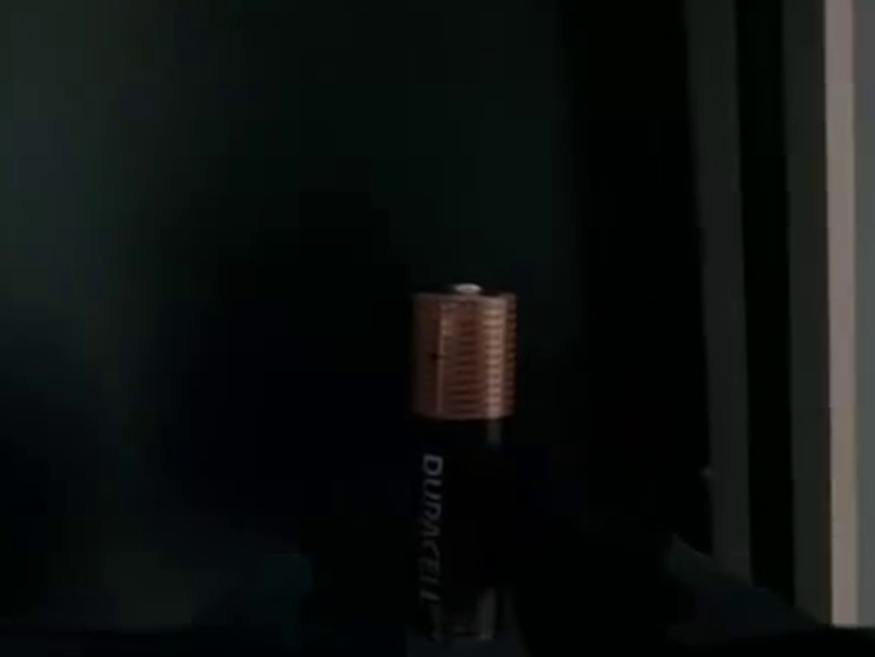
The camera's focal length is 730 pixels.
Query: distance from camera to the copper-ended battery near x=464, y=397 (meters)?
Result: 0.097m
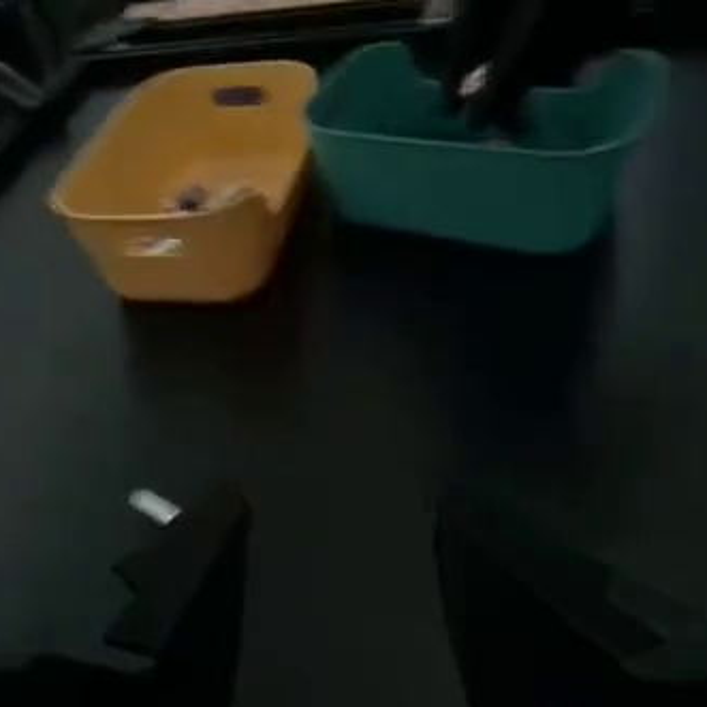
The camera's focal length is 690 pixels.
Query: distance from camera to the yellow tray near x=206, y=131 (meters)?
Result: 0.424m
